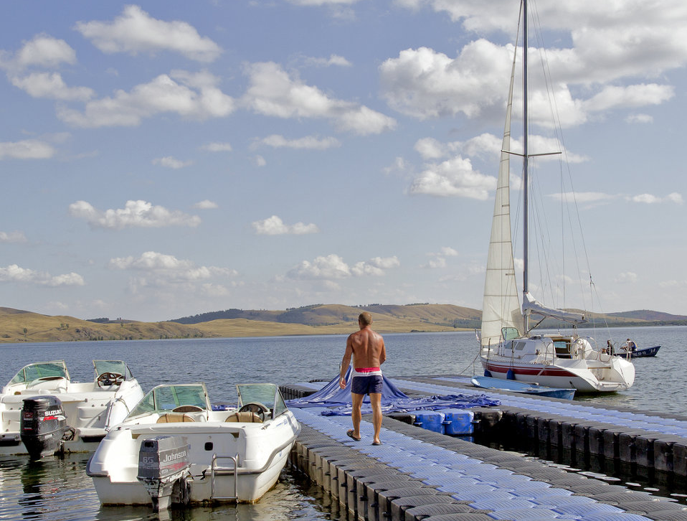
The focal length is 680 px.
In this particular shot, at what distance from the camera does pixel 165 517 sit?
9.88 m

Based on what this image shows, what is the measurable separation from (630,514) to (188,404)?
7.88m

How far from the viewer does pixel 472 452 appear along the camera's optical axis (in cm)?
1215

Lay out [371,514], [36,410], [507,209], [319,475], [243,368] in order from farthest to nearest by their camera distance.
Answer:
1. [243,368]
2. [507,209]
3. [36,410]
4. [319,475]
5. [371,514]

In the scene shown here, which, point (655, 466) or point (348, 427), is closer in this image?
point (655, 466)

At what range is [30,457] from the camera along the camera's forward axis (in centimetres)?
1519

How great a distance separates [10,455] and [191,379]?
31.2 metres

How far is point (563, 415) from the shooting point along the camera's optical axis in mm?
17691

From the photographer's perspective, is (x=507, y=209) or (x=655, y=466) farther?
(x=507, y=209)

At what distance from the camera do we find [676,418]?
16.2 metres

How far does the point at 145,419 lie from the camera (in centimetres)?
1175

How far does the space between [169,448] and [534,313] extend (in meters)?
28.0

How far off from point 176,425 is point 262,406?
2280 millimetres

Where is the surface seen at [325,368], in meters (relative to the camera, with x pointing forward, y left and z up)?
(58.56, 1.58, -9.34)

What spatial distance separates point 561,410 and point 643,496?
1039 centimetres

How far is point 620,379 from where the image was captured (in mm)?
29992

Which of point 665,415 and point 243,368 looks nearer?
point 665,415

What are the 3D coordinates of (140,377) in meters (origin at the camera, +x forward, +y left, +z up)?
(51.41, 15.47, -8.93)

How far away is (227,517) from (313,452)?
9.35 feet

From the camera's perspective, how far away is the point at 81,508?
1151cm

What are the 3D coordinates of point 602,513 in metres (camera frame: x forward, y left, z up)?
(7.82, -2.98, -2.91)

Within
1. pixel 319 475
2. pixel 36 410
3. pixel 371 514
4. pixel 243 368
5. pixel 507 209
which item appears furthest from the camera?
pixel 243 368

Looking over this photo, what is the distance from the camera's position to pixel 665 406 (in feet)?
93.1
